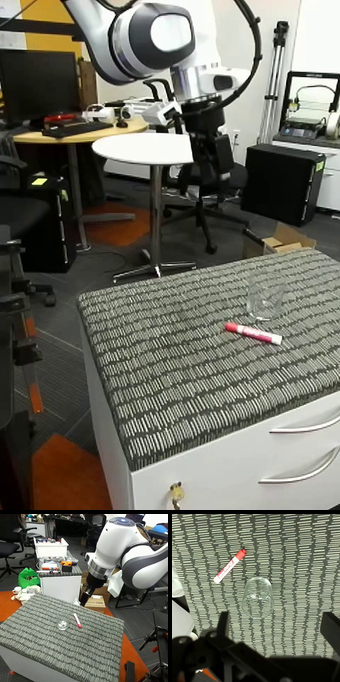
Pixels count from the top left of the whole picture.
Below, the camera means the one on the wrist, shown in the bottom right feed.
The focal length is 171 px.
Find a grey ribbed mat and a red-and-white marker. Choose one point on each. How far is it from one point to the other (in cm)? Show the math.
Grey ribbed mat: pixel (301, 560), depth ≈ 44.6 cm
Red-and-white marker: pixel (229, 566), depth ≈ 45.1 cm
Difference across the image ≈ 18.8 cm
Depth difference = 45.1 − 44.6 = 0.5 cm
Distance = √(difference across the image² + depth difference²) = √(18.8² + 0.5²) = 18.8 cm
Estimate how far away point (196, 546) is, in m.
0.450
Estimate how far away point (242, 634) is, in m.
0.593
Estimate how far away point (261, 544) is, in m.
0.433
